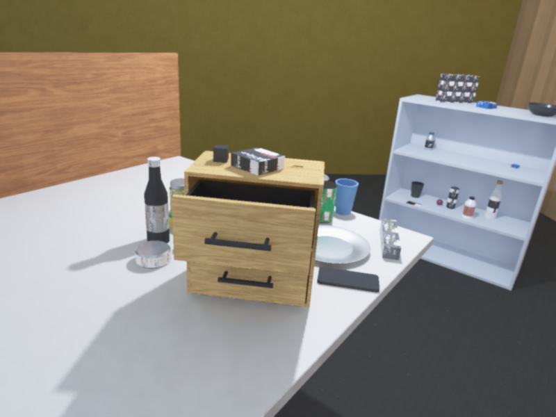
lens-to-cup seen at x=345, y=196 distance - 1333 millimetres
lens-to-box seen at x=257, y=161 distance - 803 millimetres
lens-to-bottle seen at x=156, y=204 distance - 1054 millimetres
